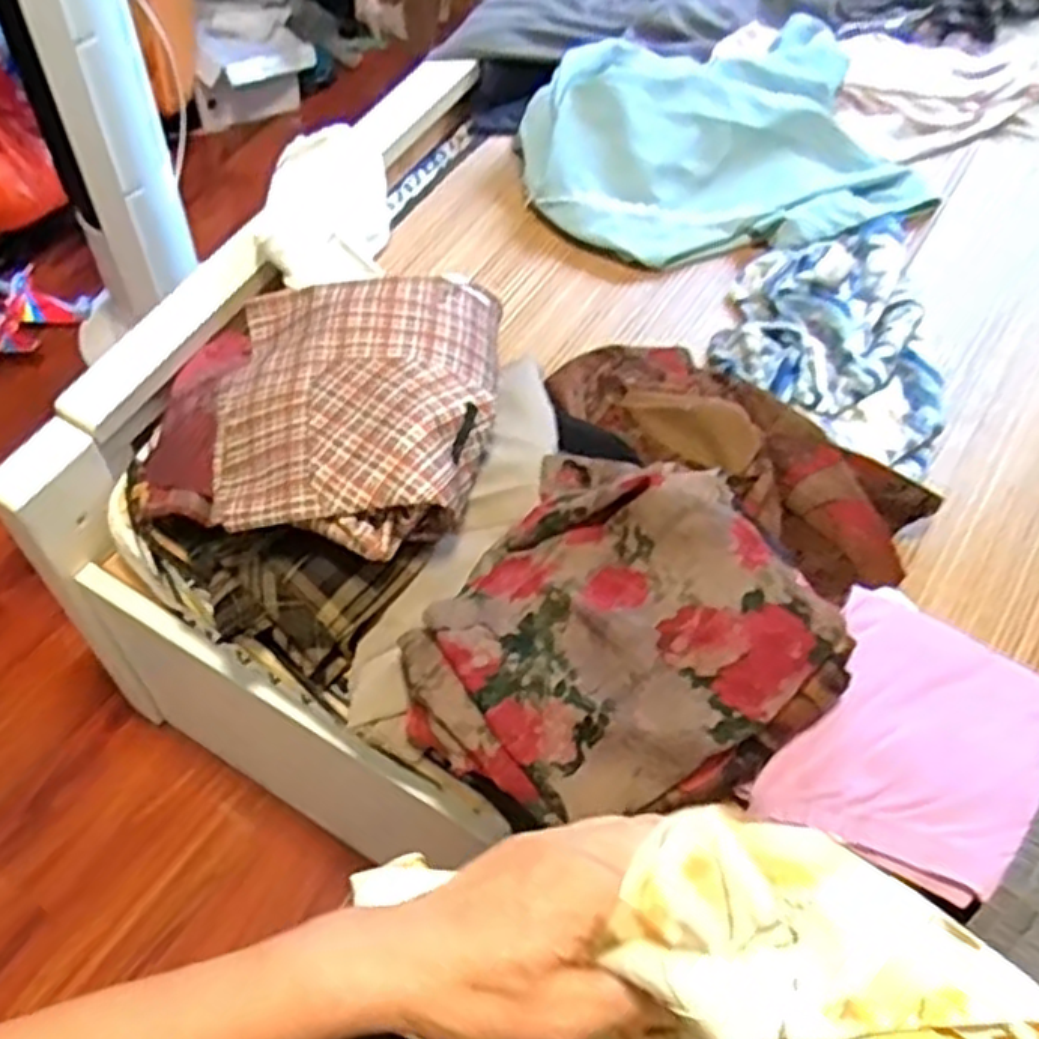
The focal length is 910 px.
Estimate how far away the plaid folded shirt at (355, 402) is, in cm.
76.4
